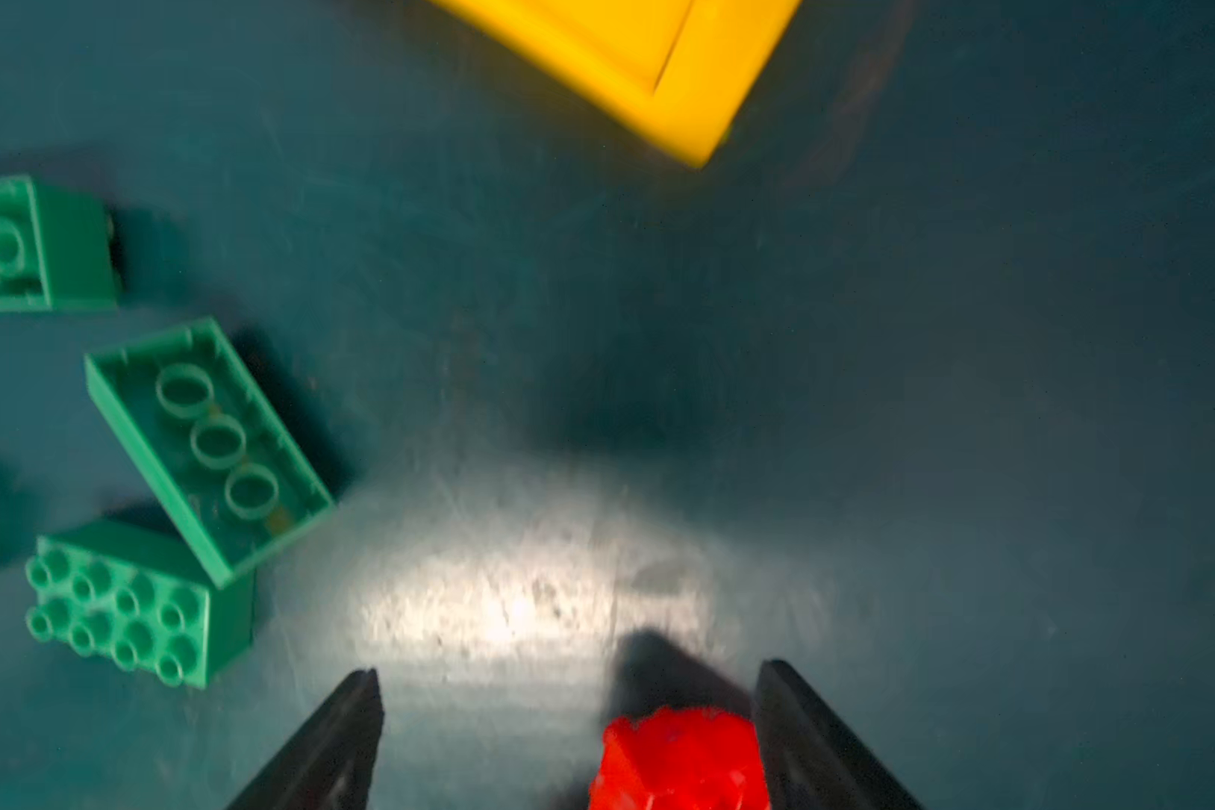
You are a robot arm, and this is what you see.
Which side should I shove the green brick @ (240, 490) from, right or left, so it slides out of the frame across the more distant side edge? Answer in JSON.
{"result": "left"}
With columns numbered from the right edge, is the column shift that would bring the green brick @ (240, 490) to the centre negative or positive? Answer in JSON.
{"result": "negative"}
